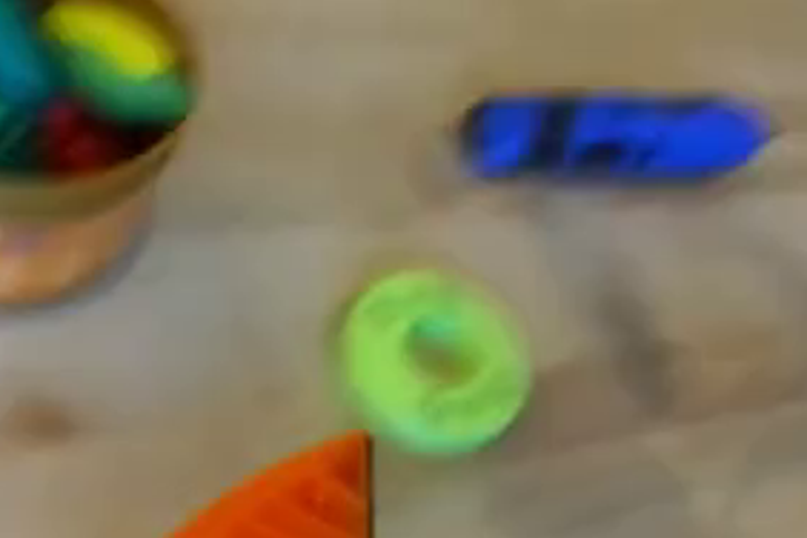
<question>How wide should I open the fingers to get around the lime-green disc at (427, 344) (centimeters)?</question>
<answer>Approximately 9.0 cm</answer>
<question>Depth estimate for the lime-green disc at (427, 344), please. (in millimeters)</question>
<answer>Approximately 484 mm</answer>
